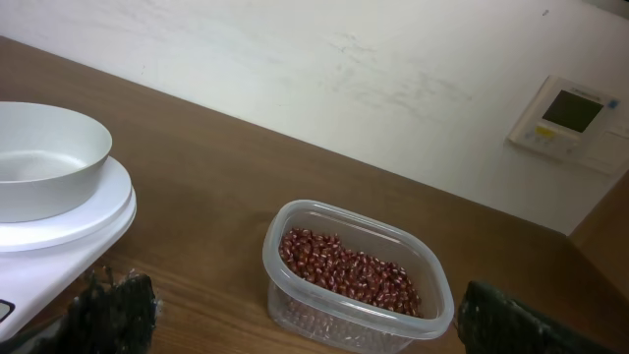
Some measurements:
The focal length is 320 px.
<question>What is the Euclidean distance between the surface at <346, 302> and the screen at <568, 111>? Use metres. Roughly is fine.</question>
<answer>0.56 metres</answer>
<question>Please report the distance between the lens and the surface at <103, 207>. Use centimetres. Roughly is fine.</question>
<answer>27 centimetres</answer>
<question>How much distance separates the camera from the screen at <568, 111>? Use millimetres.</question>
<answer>545 millimetres</answer>
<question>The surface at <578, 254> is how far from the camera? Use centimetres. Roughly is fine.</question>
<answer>61 centimetres</answer>
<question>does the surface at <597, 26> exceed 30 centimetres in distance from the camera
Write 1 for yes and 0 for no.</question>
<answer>1</answer>
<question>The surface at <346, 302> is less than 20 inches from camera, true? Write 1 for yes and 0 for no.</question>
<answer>1</answer>
